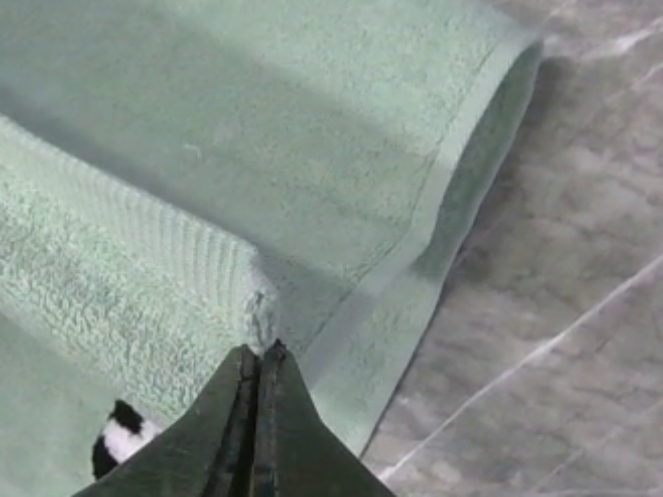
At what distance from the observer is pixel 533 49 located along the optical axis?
26.2 cm

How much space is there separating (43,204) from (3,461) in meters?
0.19

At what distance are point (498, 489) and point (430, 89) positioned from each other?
0.14 meters

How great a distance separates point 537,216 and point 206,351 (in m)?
0.14

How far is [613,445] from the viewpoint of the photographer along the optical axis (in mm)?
257

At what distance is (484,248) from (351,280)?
4.6cm

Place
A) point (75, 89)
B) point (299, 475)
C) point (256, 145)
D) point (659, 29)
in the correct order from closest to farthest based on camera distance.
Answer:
point (299, 475) < point (659, 29) < point (256, 145) < point (75, 89)

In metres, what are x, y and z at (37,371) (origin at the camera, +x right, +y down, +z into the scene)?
(-0.125, 0.052, 0.328)

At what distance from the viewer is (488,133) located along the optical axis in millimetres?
269

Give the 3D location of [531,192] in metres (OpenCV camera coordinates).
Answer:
(0.066, -0.018, 0.267)

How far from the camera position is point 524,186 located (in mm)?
268

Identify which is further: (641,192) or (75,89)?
(75,89)

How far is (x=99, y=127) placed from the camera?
30.9cm

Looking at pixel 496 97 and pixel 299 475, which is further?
pixel 496 97

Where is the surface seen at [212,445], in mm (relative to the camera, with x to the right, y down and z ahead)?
(-14, 24, 94)

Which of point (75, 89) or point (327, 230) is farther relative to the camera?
point (75, 89)

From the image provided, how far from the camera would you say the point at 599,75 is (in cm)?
26.2

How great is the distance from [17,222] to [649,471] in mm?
204

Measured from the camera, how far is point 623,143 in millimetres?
259

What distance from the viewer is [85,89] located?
0.31 metres

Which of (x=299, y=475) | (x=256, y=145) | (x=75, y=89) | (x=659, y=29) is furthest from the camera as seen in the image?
(x=75, y=89)

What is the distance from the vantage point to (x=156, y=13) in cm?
30.6

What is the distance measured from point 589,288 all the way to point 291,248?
99 mm
